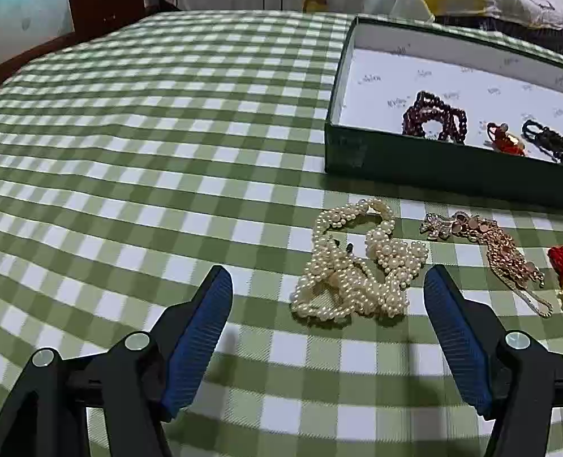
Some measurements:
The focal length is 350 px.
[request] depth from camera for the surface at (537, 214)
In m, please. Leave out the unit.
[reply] 0.18
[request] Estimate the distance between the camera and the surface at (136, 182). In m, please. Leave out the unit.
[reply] 0.20
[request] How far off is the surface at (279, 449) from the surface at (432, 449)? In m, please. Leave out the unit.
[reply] 0.06
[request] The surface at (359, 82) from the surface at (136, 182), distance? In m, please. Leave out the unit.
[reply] 0.20
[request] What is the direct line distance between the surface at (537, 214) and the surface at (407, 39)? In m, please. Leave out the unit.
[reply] 0.23
